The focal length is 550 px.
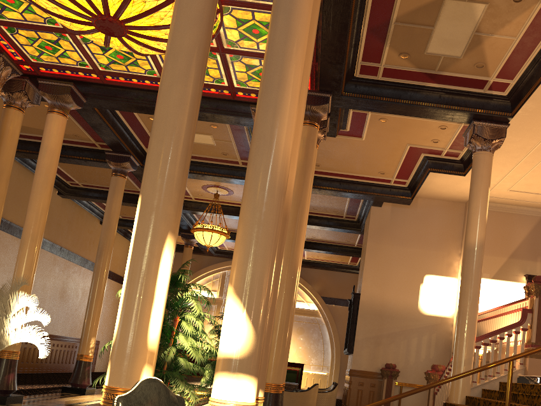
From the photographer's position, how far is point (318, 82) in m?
9.69

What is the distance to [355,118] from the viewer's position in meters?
11.3

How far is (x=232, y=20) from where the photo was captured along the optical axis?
29.1 feet

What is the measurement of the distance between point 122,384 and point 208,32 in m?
2.98

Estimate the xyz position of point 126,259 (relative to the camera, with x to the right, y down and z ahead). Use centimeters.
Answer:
(-660, 263, 2629)

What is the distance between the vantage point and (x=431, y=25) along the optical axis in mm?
8171

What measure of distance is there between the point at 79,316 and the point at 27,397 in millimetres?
10925

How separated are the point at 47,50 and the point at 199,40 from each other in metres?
6.78

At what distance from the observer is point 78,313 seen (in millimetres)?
21634

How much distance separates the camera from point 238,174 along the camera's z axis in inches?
591

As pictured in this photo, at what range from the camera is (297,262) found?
923 centimetres

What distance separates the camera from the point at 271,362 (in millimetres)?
8708

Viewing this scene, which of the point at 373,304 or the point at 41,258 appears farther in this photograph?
the point at 41,258

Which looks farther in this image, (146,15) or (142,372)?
(146,15)

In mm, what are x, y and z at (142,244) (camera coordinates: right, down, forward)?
(-992, 331, 4449)

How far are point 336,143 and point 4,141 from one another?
652 centimetres

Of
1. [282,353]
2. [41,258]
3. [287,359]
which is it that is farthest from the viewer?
[41,258]

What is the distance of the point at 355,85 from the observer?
9887mm

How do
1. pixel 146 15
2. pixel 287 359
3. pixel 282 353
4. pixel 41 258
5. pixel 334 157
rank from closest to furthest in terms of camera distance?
pixel 146 15
pixel 282 353
pixel 287 359
pixel 334 157
pixel 41 258

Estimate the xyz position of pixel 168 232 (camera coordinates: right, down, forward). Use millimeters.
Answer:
(-804, 240, 4525)

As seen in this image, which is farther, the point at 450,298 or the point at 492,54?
the point at 450,298

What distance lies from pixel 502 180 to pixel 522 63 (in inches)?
211

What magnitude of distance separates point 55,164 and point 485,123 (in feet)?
25.9
